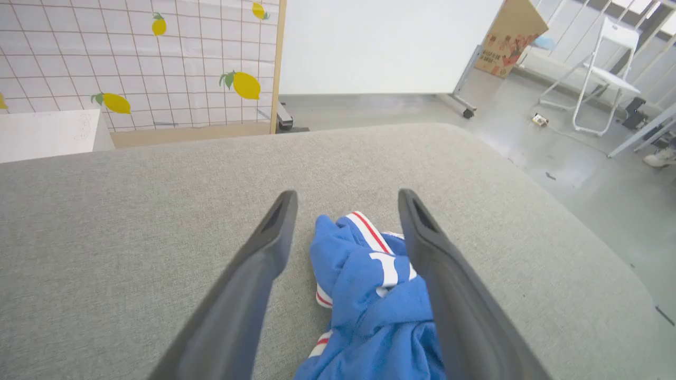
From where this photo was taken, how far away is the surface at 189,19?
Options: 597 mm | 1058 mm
597 mm
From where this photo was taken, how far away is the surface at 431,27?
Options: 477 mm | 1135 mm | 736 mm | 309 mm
1135 mm
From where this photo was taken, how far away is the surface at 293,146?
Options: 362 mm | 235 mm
362 mm
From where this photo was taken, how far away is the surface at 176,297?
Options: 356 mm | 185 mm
185 mm
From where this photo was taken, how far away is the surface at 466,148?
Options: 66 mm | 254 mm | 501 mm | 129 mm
501 mm
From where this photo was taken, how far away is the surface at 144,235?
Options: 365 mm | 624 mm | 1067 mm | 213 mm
213 mm
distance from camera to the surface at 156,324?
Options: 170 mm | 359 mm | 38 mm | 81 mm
170 mm
